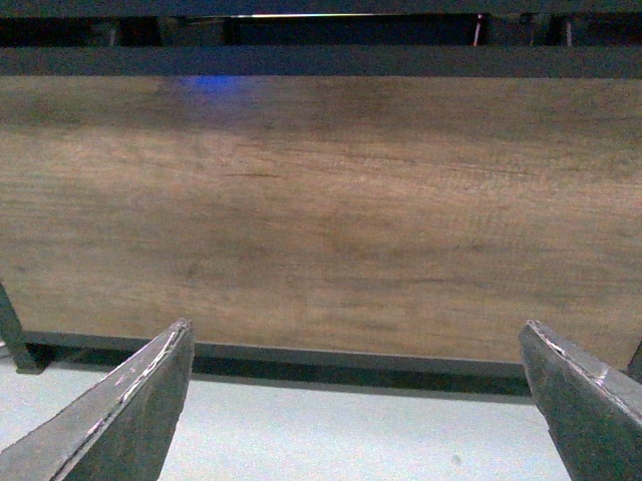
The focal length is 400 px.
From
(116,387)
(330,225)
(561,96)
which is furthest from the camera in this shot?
(330,225)

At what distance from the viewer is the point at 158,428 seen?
0.272ft

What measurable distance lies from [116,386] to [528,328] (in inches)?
3.69

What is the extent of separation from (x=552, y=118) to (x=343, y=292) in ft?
1.059

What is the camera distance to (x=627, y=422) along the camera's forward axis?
69 mm

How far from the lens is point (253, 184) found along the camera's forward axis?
0.487 m

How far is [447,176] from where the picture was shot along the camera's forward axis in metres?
0.458

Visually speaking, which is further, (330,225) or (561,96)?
(330,225)

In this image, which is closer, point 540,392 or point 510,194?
point 540,392

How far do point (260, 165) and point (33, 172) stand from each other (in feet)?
0.970

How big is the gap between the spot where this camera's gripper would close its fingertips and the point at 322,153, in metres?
0.380

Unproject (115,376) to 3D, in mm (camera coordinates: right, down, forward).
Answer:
(-40, 25, 77)

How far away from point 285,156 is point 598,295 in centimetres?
44.0

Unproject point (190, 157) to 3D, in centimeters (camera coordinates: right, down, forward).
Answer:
(-15.7, -10.5, 47.7)

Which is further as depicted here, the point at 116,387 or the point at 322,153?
the point at 322,153

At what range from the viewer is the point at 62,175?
0.502 m

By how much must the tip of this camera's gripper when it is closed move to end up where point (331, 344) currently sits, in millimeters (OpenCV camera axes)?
(8, 130, 517)

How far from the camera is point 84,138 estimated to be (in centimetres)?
47.5

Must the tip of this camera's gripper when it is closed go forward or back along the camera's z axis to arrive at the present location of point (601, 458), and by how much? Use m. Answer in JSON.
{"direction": "back", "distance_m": 0.025}

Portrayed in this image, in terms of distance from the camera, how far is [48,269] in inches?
22.86

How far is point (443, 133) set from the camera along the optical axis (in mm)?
434

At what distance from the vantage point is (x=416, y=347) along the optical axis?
602 millimetres

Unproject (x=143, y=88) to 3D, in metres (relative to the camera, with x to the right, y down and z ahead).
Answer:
(-0.198, -0.175, 0.442)

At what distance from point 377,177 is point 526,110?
0.169 metres

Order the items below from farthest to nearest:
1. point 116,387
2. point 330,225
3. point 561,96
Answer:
point 330,225 > point 561,96 > point 116,387

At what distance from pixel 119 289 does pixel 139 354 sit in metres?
0.569

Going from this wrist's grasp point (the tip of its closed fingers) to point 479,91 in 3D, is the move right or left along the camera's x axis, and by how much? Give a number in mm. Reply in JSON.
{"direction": "right", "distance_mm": 156}
